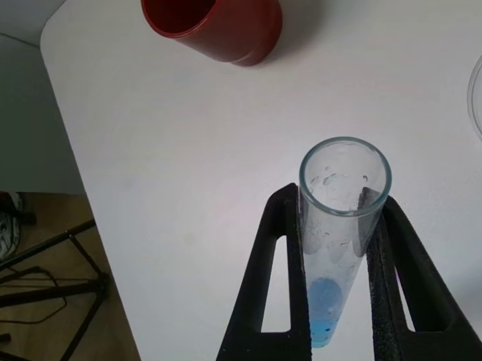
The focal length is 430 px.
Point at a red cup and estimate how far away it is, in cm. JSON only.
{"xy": [219, 14], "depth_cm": 29.3}
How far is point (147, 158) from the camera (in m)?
0.449
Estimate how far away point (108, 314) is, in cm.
160.2
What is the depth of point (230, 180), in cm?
39.9
